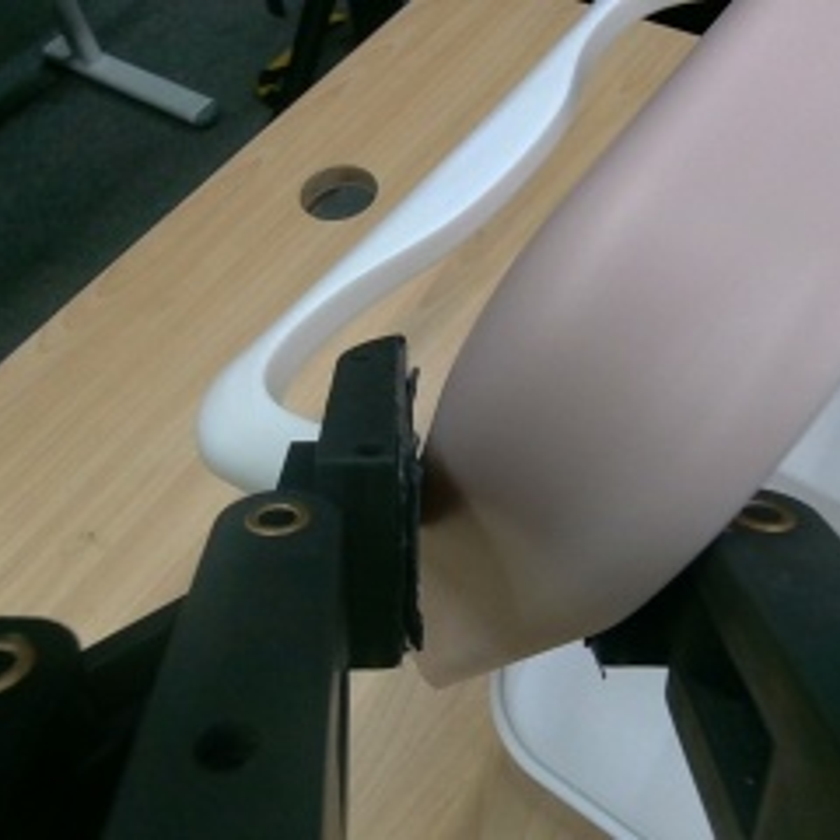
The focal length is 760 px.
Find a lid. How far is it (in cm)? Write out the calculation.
Position in the image: (715, 299)
Opposite edges: (563, 204), (823, 400)
Apparent size = sqrt((823 - 563)^2 + (400 - 204)^2) = 326 px
True size ≈ 2.9 cm
Depth = focal length * true size / apparent size = 760 * 2.9 / 326 = 6.8 cm
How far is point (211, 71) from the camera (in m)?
1.648
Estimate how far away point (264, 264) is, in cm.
45.4
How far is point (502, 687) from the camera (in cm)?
19.6
